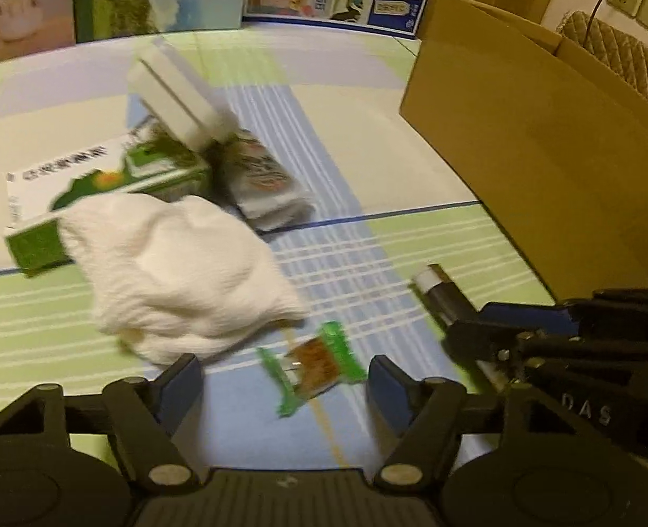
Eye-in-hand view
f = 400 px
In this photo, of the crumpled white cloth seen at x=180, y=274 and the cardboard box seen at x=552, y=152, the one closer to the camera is the crumpled white cloth.
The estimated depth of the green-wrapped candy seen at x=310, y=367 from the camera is 6.4 inches.
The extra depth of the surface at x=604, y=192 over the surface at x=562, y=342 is 2.4 inches.
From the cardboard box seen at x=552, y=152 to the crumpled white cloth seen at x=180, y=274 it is 9.0 inches.
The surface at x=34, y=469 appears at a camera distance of 1.9 inches.
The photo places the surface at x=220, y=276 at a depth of 6.2 inches.
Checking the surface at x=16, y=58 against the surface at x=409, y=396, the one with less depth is the surface at x=409, y=396.
